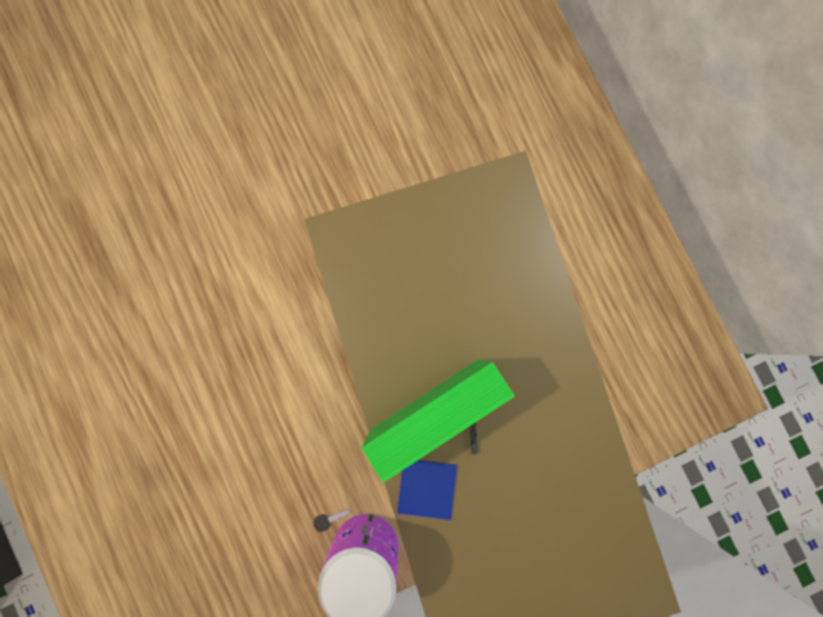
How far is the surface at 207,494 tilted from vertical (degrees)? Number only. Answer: 90
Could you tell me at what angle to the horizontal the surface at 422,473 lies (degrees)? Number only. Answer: 0
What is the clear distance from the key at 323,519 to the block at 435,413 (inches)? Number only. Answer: 2.9
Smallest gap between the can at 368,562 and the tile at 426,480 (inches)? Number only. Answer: 0.6
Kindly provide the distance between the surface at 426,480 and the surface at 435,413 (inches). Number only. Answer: 5.5
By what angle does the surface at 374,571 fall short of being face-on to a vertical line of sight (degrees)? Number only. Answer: 0
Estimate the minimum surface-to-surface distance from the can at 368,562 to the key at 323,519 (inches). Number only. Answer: 0.2
